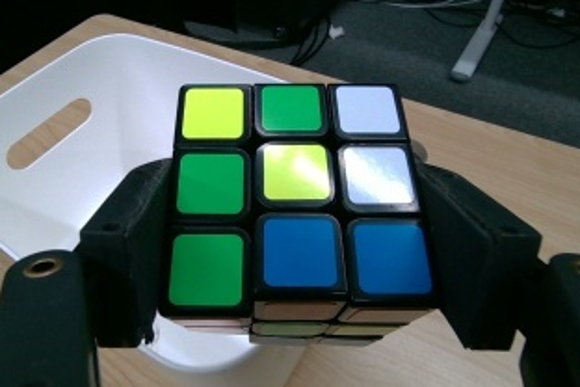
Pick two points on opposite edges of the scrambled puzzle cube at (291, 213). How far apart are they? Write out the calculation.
Actual size: about 5.5 cm
Edge pixels: (168, 213), (422, 213)
Size in the image = 422 - 168 = 254 px
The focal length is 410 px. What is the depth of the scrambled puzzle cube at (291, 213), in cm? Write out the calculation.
Distance = focal length * actual size / size in the image = 410 * 5.5 / 254 = 8.9 cm
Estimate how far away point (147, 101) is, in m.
0.368
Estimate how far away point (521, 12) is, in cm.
170.2
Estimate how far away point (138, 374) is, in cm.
30.0
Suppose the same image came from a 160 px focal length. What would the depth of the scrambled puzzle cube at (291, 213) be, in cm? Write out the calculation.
Distance = focal length * actual size / size in the image = 160 * 5.5 / 254 = 3.5 cm
